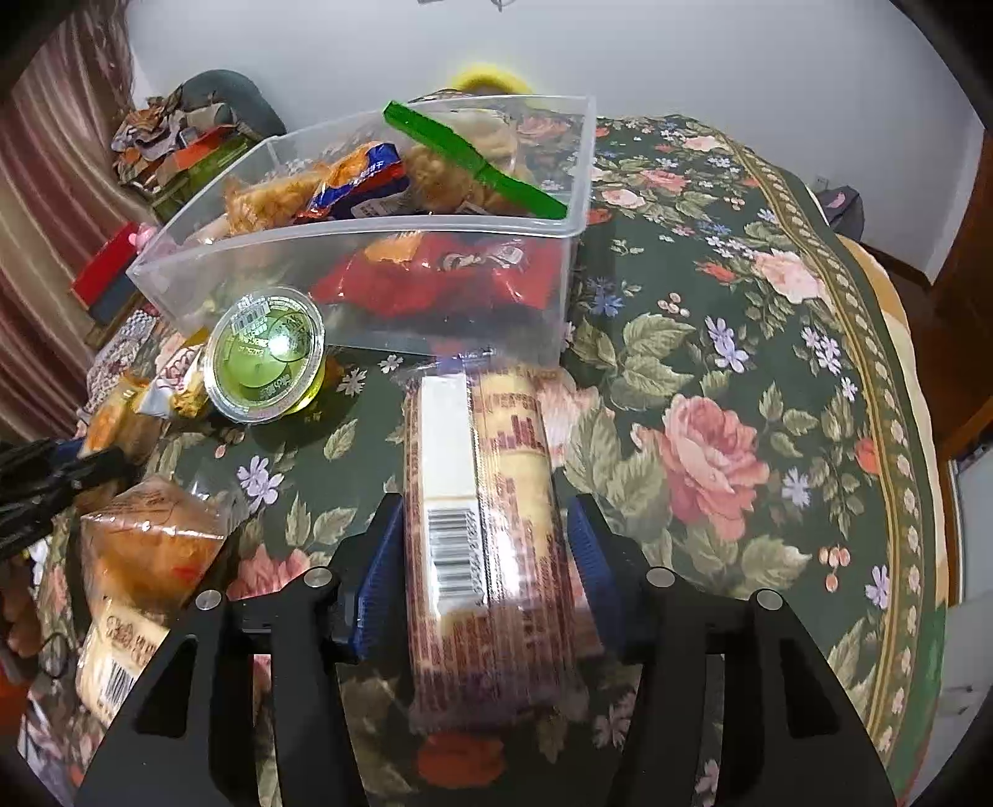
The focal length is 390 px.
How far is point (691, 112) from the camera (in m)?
0.838
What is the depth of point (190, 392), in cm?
15.0
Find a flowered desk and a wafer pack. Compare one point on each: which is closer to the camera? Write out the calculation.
Flowered desk: at (714, 398), depth ≈ 13.6 cm
Wafer pack: at (490, 529), depth ≈ 10.0 cm
Compare the depths: 10.0 < 13.6
Answer: wafer pack
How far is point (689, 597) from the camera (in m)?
0.065
